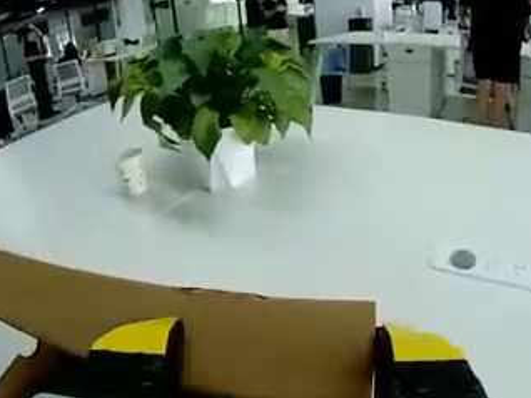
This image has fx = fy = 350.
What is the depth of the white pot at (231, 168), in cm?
68.4
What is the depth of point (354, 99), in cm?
410.6
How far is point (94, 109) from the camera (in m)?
1.530
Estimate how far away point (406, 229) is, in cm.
50.5
